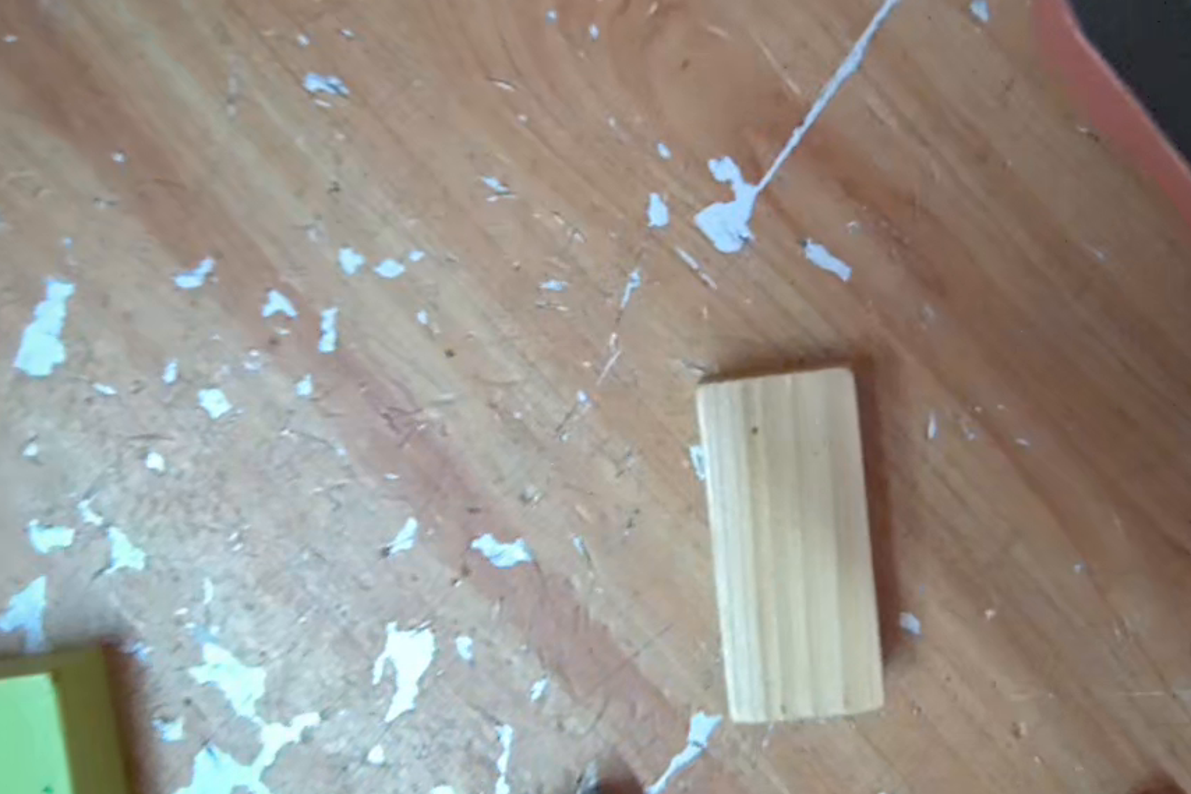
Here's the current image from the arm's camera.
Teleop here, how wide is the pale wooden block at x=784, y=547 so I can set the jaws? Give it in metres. 0.030 m or so.
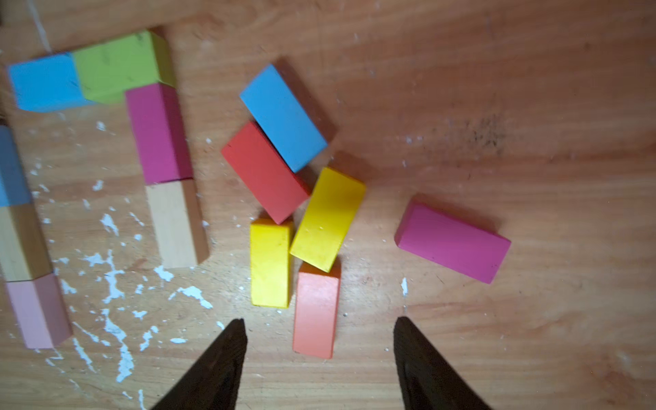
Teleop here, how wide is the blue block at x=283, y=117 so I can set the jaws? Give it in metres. 0.029 m or so.
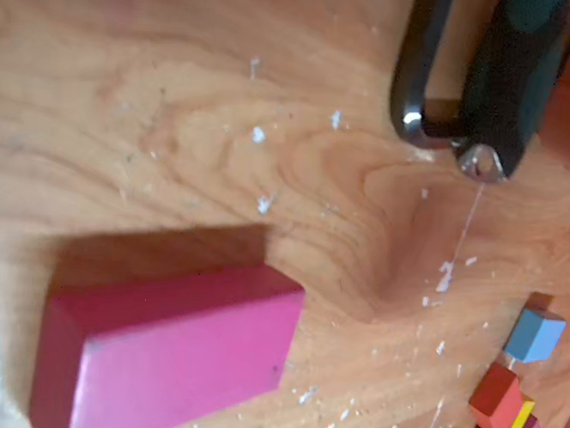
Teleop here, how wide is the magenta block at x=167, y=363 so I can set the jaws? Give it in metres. 0.030 m or so.
